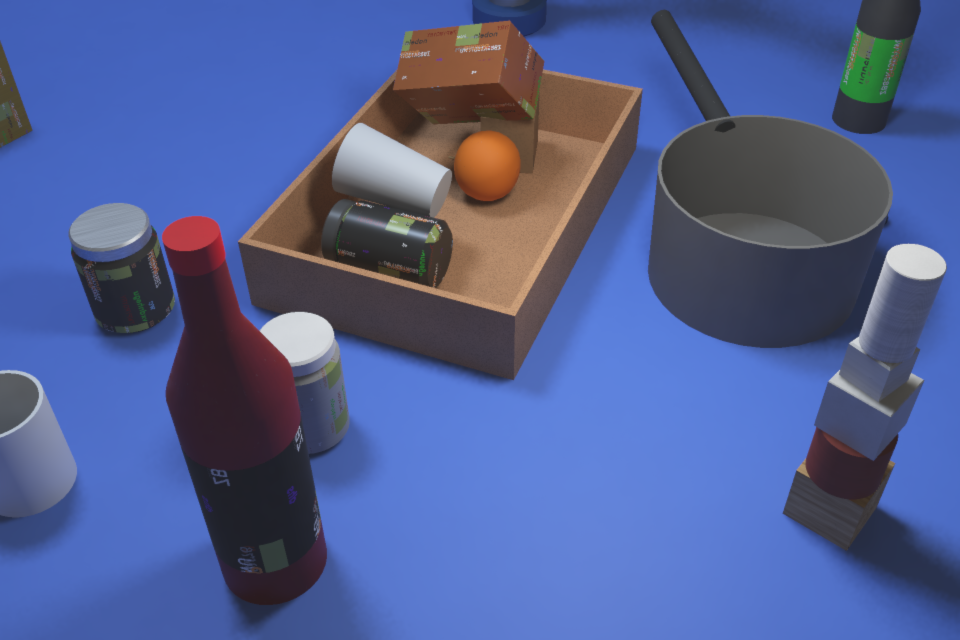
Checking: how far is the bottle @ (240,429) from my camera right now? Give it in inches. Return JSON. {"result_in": 23.2}
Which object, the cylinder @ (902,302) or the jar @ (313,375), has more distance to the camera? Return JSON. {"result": "jar"}
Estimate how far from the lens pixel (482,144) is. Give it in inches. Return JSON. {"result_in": 39.7}
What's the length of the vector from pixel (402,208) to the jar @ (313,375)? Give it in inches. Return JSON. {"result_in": 9.5}
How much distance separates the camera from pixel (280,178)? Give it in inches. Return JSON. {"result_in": 43.0}
